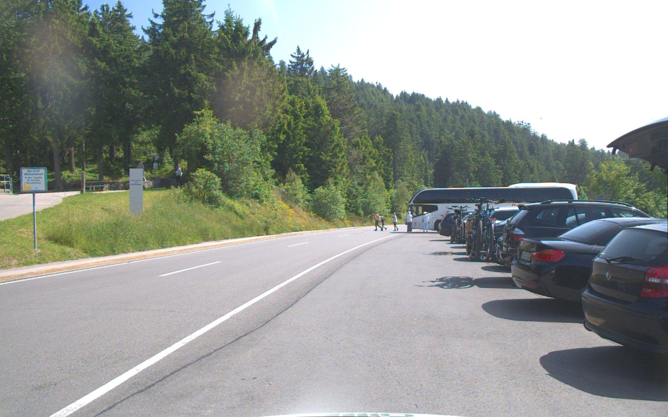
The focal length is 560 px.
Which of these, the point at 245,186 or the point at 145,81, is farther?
the point at 145,81

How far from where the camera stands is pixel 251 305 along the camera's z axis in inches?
353

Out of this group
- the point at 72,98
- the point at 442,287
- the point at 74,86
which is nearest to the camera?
the point at 442,287

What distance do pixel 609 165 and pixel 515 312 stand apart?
27459 mm

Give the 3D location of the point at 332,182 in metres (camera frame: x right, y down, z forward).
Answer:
(-0.93, -2.72, 69.79)

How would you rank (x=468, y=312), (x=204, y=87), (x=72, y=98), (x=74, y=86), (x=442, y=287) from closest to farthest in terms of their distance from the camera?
(x=468, y=312) < (x=442, y=287) < (x=204, y=87) < (x=74, y=86) < (x=72, y=98)

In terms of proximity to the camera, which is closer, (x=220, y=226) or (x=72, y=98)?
(x=220, y=226)

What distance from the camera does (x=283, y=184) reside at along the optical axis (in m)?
61.8

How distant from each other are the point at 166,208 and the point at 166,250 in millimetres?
8520

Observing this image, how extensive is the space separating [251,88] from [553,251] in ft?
156

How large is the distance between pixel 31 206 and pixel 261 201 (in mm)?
21055

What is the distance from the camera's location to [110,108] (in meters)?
57.7

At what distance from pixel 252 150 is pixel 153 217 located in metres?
16.8

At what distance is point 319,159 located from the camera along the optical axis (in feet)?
242

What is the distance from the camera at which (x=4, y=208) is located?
29623 mm

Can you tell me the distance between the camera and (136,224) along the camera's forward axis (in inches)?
1028

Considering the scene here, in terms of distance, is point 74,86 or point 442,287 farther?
point 74,86

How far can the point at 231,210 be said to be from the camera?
40.3m

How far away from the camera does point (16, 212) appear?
27412 millimetres

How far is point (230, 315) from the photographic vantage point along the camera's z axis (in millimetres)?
8200

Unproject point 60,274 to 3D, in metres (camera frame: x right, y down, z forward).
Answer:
(-7.55, 1.79, 15.18)

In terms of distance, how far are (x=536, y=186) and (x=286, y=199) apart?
83.7 feet

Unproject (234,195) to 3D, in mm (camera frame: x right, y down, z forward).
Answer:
(-8451, -748, 45085)
